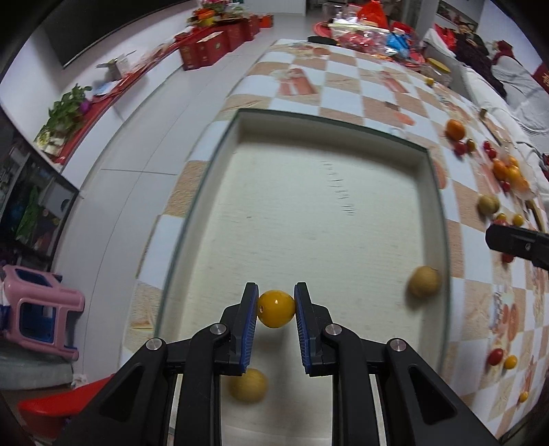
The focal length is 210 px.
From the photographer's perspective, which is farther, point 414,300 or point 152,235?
point 152,235

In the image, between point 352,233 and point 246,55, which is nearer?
point 352,233

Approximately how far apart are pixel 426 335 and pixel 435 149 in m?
0.25

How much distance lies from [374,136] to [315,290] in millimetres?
162

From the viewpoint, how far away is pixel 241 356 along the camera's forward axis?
0.228 feet

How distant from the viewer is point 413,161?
0.634ft

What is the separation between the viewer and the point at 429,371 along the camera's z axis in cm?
4.7

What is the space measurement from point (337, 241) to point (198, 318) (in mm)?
129

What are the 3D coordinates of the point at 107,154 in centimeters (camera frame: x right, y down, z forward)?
(-112.6, -53.4, 99.4)

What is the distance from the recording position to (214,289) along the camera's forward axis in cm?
15.8

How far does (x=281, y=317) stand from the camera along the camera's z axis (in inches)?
4.30

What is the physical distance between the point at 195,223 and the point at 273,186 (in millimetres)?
77

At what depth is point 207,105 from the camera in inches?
44.33

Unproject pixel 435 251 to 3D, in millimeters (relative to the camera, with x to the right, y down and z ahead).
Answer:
(143, 15, 151)

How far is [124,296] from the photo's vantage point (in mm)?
703

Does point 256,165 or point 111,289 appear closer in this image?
point 256,165

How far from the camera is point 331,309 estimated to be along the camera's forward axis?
15.0 centimetres

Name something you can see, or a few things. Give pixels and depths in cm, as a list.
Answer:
- pale tray [308, 191]: 18.7 cm
